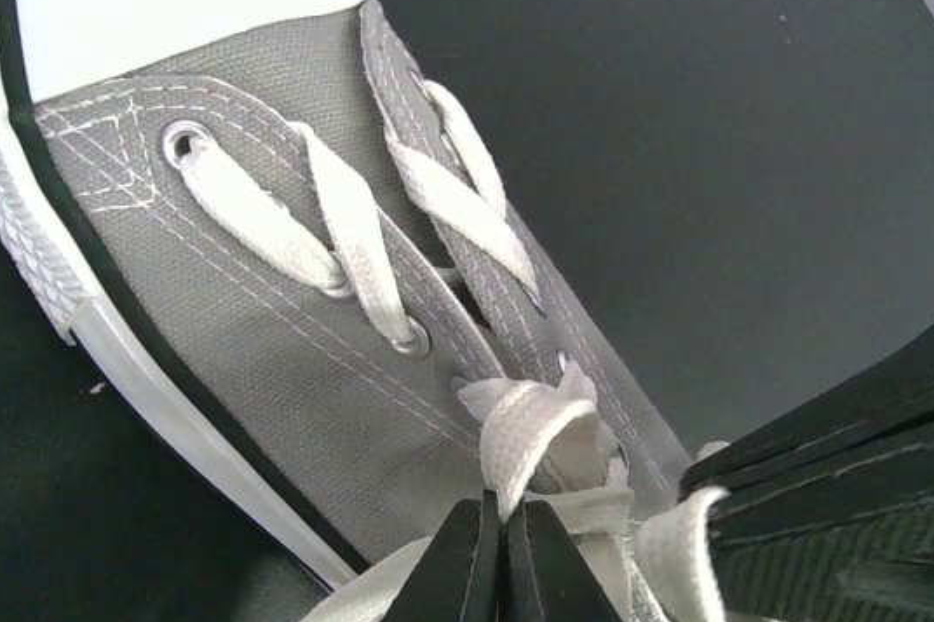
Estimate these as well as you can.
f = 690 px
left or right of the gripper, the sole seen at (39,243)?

left

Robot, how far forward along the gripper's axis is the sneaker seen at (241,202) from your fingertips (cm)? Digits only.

3.7

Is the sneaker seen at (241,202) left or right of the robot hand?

left

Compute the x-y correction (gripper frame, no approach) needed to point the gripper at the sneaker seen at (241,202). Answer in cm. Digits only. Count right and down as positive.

(-4.4, -3.6)

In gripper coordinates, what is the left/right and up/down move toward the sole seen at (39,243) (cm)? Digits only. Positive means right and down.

(-7.9, -3.0)

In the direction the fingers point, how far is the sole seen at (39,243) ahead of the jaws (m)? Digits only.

0.035

